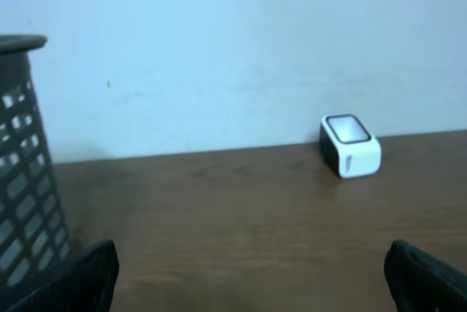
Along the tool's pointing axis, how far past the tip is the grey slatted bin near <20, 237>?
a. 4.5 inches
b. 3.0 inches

a.

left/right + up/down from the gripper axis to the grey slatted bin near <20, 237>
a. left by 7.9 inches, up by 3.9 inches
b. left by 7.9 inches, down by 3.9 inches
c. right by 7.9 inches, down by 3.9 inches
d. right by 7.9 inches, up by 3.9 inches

b.

